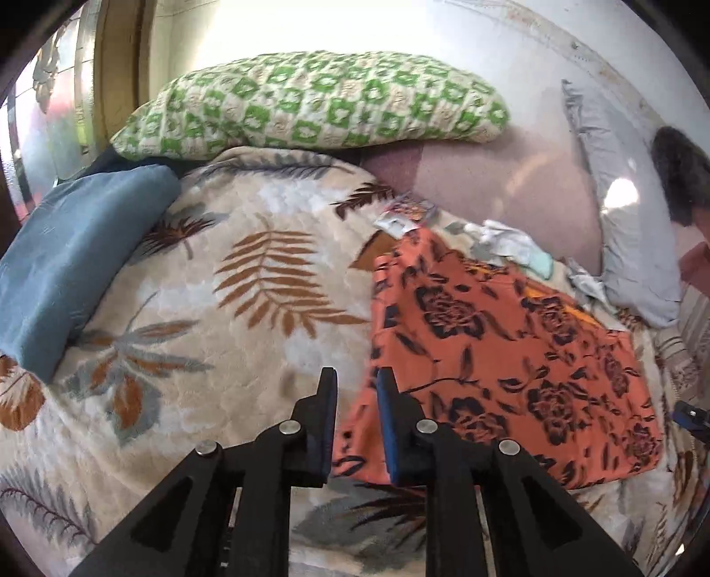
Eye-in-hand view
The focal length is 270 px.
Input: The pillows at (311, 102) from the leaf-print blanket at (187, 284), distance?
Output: Close to 294 millimetres.
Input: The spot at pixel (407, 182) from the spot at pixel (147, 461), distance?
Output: Close to 514 millimetres.
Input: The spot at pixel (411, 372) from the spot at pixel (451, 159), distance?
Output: Close to 388 millimetres.
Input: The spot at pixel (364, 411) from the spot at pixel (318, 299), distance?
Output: Close to 124 millimetres.
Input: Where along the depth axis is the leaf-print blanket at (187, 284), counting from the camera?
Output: Somewhere near 243 millimetres.
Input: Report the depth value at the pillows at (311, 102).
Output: About 304 millimetres from the camera.
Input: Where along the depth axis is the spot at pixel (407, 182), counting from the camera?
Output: I'd say 439 millimetres.
